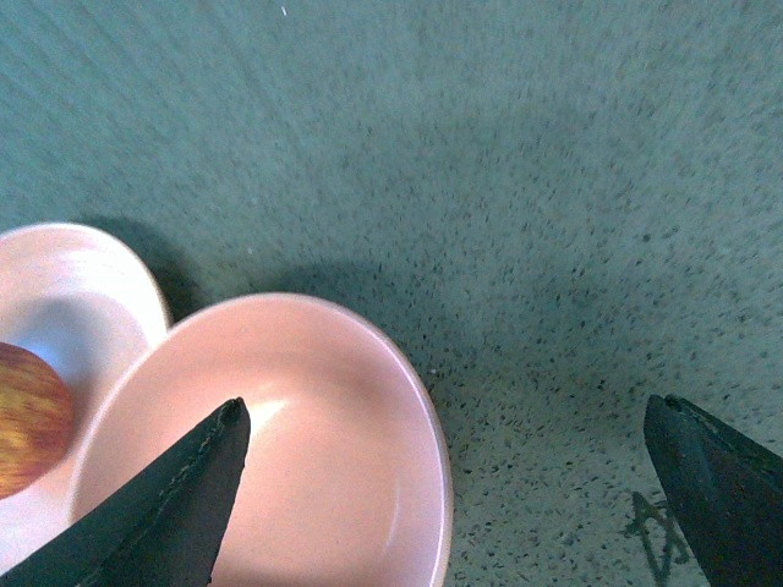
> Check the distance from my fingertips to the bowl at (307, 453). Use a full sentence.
Measured from the fingertips, the bowl at (307, 453) is 4.9 inches away.
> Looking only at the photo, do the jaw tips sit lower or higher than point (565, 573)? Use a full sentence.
In the photo, the jaw tips appear higher than point (565, 573).
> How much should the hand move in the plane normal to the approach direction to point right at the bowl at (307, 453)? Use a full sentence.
To center the bowl at (307, 453) on the tool axis, the gripper moves 1.8 inches left and 3.6 inches down.
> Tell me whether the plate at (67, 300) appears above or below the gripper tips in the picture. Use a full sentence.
The plate at (67, 300) appears above the gripper tips in the picture.
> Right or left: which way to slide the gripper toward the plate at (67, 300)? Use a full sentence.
The plate at (67, 300) lies to the gripper's left.
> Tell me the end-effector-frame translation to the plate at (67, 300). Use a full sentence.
Using the gripper's own axes, the move from the fingertips to the plate at (67, 300) is 7.6 inches left, 2.7 inches down and 6.3 inches forward.
